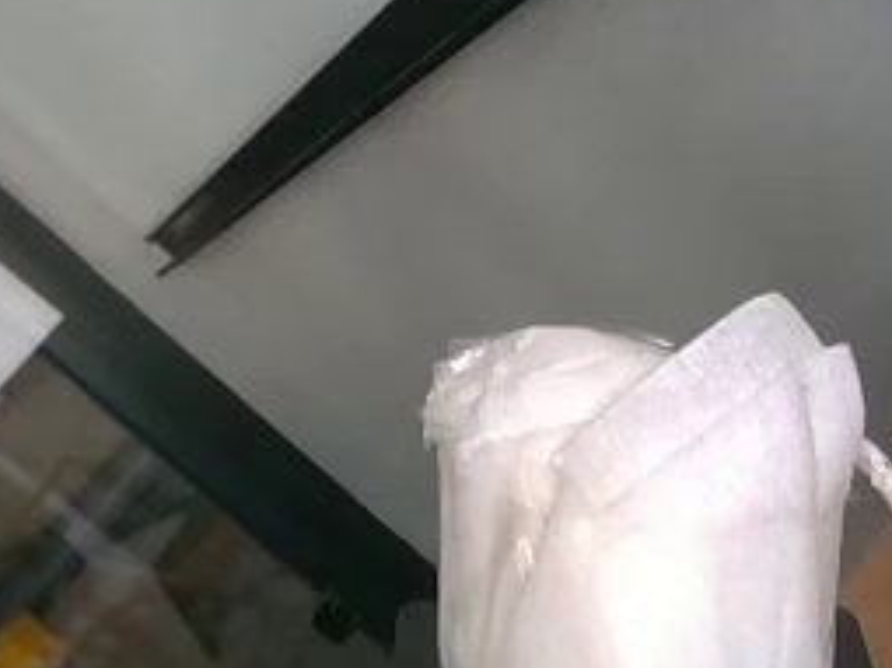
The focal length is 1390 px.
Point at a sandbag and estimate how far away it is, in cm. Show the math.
Location: (641, 599)
Edge pixels: (440, 623), (838, 599)
Size in the image = sqrt((838 - 440)^2 + (623 - 599)^2) = 399 px
Real size: about 4.3 cm
Distance = focal length * real size / size in the image = 1390 * 4.3 / 399 = 15.0 cm
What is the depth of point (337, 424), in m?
2.034
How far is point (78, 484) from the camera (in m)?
3.289
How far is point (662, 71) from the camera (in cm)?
87.3
